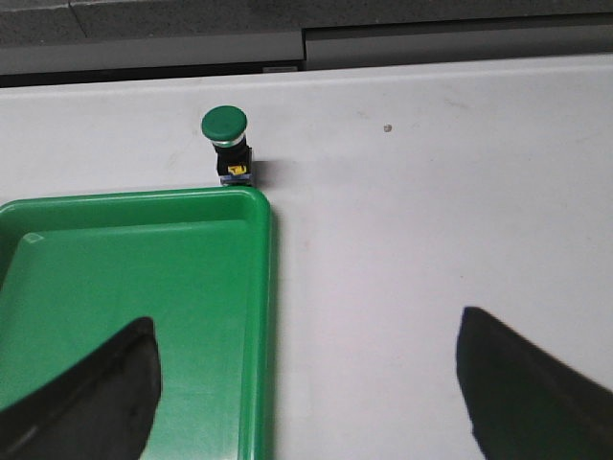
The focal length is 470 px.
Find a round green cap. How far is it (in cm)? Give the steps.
Location: (224, 124)
Endpoints: (201, 123), (246, 123)
Apparent size = 246 - 201 = 45 px
Physical size ≈ 3.7 cm
Distance = focal length × physical size / apparent size = 470 × 3.7 / 45 = 38.6 cm
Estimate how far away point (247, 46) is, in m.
0.515
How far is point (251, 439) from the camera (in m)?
0.300
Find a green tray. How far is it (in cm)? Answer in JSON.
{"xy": [179, 258], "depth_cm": 40.8}
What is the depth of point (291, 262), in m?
0.398
